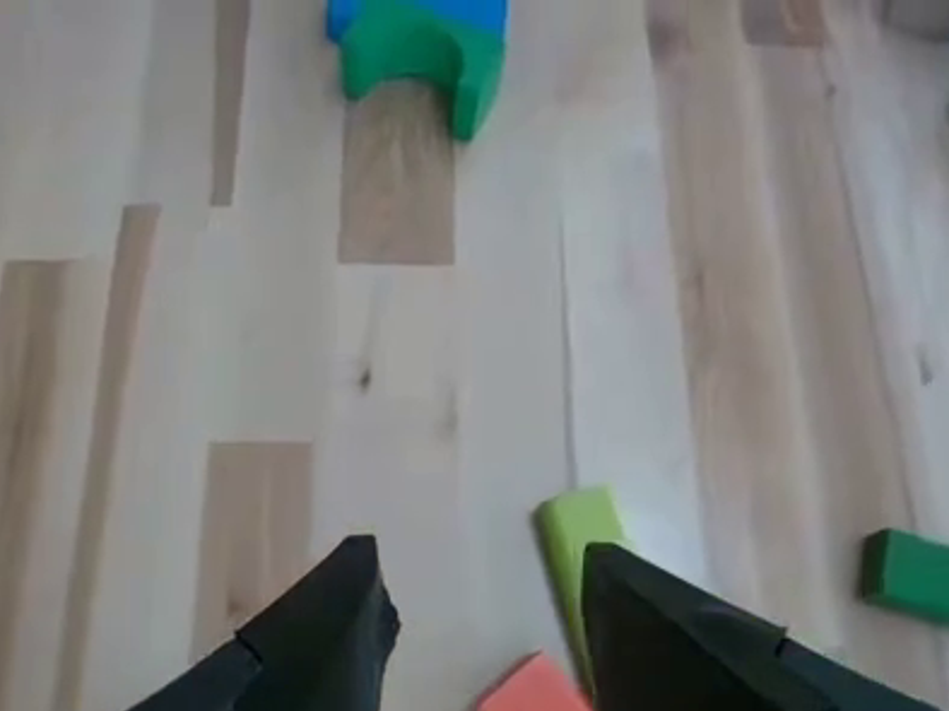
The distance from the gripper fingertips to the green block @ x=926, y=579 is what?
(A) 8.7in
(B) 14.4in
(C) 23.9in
(A) 8.7in
